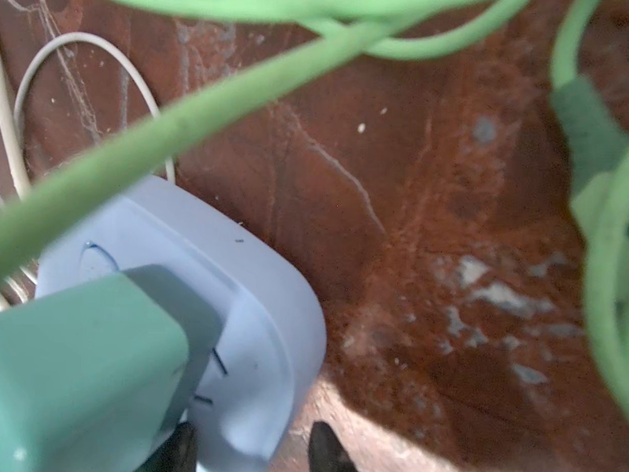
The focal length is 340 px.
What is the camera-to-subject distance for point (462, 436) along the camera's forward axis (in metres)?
0.098

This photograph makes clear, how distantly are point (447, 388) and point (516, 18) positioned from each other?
8.2cm

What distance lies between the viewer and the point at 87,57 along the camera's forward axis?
126 mm

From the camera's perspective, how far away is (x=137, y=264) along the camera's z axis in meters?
0.088

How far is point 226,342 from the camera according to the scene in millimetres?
81

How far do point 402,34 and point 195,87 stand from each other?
0.210ft

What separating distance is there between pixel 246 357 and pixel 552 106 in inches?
3.24

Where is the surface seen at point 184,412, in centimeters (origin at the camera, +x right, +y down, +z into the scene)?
(-3.5, 4.5, 8.7)

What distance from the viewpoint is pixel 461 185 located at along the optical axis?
0.294 feet

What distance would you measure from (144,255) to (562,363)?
0.336ft

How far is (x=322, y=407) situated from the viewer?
11.2cm

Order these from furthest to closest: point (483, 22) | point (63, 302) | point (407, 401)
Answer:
point (407, 401) > point (483, 22) > point (63, 302)

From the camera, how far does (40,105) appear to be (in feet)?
0.461

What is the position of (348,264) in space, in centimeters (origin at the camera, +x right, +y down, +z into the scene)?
(0.9, 0.8, 10.2)

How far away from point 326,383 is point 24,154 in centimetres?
17.6

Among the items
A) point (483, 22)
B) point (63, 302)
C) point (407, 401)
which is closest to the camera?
point (63, 302)

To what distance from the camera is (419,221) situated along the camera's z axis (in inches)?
3.69

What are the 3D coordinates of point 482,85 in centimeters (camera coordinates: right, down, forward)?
(3.6, -3.1, 8.5)

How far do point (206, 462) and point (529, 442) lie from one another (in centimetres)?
8.0

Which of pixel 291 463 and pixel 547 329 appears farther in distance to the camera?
pixel 291 463

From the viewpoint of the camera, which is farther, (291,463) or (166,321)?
(291,463)

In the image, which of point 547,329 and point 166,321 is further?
point 547,329

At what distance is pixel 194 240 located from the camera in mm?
84
